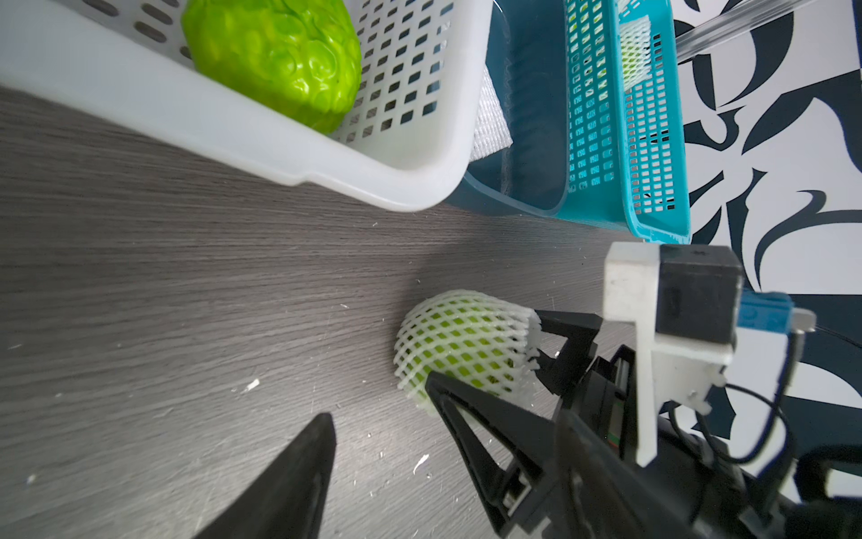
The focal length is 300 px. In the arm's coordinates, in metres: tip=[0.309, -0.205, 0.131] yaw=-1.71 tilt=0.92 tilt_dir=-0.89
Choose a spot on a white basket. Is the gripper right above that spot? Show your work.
White basket: pixel (262, 139)
Going straight down, the gripper lands at: (311, 374)
Offset right in the image ~ -0.054 m
Offset up in the image ~ 0.075 m
Image right, in the arm's axes = (cos(yaw), sin(yaw)) = (cos(-1.71), sin(-1.71)) = (-0.139, -0.990)
Image up, in the arm's axes = (-sin(yaw), cos(yaw)) = (0.990, -0.139)
Move = offset right * image right + offset up * image up = -0.054 * (-0.139, -0.990) + 0.075 * (0.990, -0.139) = (0.082, 0.043) m
New position = tip + move = (0.309, -0.205) + (0.082, 0.043) = (0.391, -0.162) m
Distance to move = sqrt(0.082**2 + 0.043**2) = 0.093 m
Lined up (within 0.02 m)? 0.093 >= 0.02, so no
